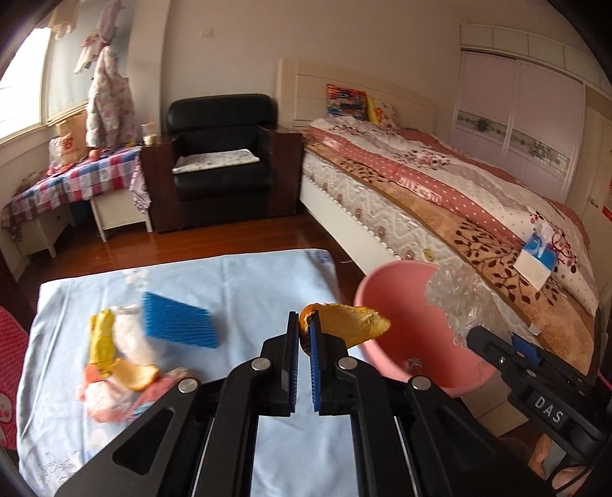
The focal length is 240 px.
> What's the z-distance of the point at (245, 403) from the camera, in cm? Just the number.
6.1
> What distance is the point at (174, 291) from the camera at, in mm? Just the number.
303
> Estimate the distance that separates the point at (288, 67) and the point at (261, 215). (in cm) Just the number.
125.1
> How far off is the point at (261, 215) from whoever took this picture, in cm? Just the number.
142.6
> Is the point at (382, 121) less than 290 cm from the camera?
Yes.
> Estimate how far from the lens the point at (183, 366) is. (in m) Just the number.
0.221
